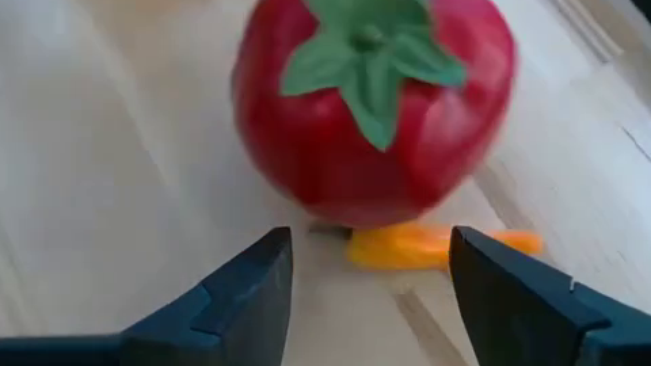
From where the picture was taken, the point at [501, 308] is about 8.0 cm away.
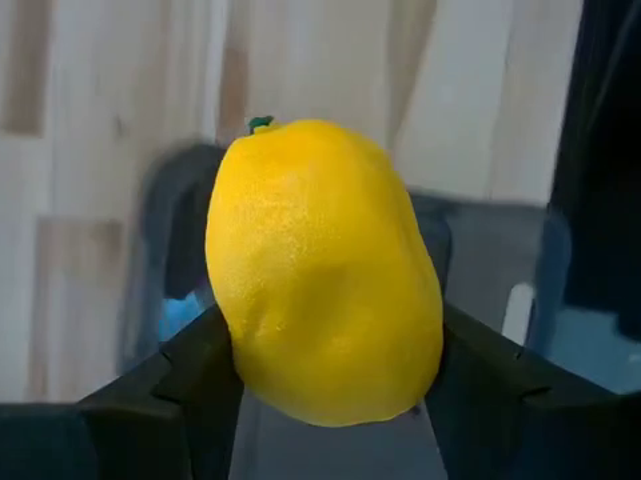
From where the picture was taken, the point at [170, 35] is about 22.5 cm away.
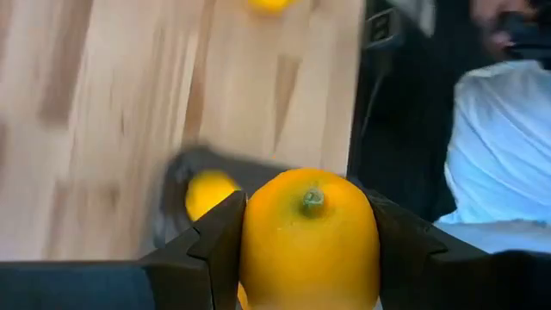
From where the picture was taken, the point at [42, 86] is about 20.6 cm away.
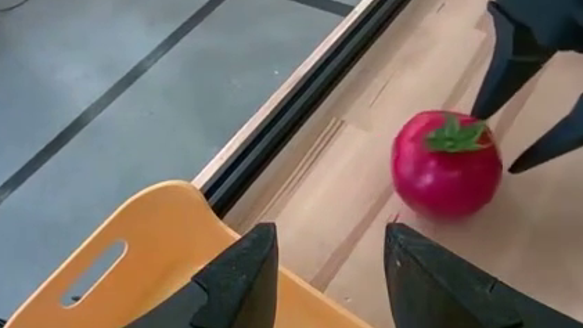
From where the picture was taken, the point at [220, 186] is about 33.0 cm away.
